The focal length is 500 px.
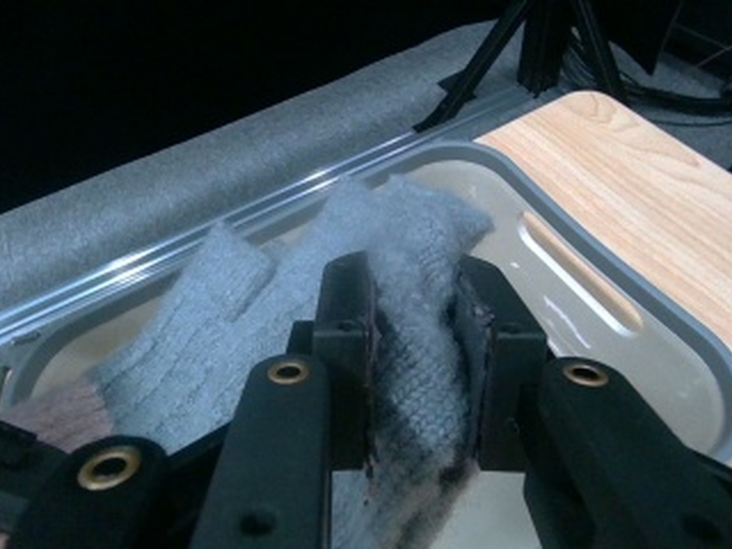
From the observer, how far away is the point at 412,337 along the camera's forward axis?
8.5cm

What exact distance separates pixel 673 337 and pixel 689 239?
15.6cm

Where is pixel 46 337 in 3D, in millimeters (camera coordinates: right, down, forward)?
(-150, 30, 231)

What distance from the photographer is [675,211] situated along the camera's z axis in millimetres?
342

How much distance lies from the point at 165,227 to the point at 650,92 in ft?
4.082

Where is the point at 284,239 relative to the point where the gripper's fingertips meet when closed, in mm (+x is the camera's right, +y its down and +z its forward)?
(-50, -25, 148)

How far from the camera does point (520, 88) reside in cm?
132.1

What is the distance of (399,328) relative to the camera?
0.087m

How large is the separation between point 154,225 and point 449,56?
906mm

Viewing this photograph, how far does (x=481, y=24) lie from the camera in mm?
1450

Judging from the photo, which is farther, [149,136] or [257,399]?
[149,136]

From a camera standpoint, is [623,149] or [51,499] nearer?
[51,499]

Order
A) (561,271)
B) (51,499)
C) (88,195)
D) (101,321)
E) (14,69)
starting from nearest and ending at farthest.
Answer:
(51,499)
(101,321)
(561,271)
(14,69)
(88,195)

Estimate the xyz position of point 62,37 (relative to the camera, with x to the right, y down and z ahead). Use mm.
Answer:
(-585, -457, 943)

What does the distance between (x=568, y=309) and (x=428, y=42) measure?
52.84 inches

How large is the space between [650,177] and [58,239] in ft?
3.858

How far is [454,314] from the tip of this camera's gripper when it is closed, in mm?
23

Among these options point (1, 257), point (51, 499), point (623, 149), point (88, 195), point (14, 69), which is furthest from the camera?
point (88, 195)

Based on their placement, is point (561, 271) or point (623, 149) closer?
point (561, 271)

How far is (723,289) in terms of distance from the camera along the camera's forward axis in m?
0.305

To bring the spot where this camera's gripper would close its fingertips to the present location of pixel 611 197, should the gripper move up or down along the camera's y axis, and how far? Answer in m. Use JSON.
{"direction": "up", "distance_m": 0.061}

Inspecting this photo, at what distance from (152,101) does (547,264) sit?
112.4cm

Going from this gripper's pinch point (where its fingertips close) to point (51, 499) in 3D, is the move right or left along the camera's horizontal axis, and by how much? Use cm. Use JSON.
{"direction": "left", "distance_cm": 3.9}

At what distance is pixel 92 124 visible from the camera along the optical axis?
108.5cm

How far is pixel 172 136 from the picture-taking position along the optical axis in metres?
1.231

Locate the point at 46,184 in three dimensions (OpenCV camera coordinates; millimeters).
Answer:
(-737, -209, 1130)

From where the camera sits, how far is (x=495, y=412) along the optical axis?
0.251 feet
